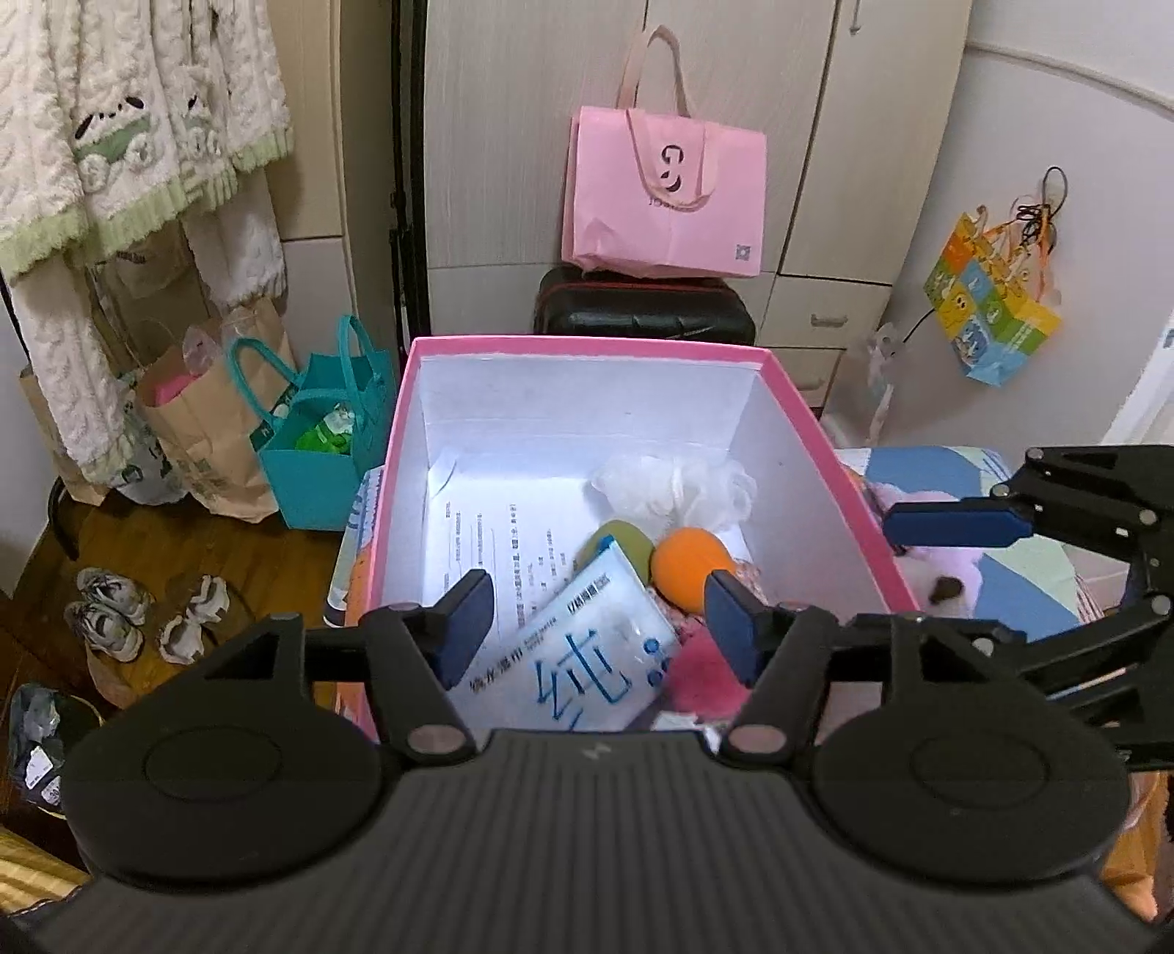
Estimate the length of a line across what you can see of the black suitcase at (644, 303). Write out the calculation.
Physical span ~ 35.0 cm
Endpoints: (536, 298), (745, 309)
Apparent span = sqrt((745 - 536)**2 + (309 - 298)**2) = 209 px
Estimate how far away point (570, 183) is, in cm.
79.6
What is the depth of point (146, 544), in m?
0.957
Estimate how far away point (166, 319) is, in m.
0.898
